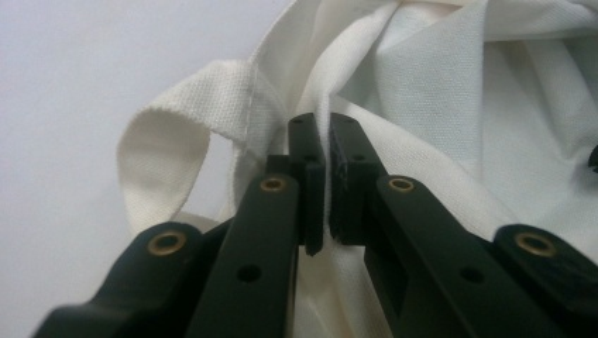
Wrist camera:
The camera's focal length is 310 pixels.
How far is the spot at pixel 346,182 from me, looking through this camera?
8.3 centimeters
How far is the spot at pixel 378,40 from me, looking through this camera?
15.0 centimeters
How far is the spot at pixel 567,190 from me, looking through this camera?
14.0 centimeters
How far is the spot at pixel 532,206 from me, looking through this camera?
13.8 centimeters
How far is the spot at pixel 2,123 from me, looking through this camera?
16.4 centimeters
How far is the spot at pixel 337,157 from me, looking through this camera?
8.9 centimeters
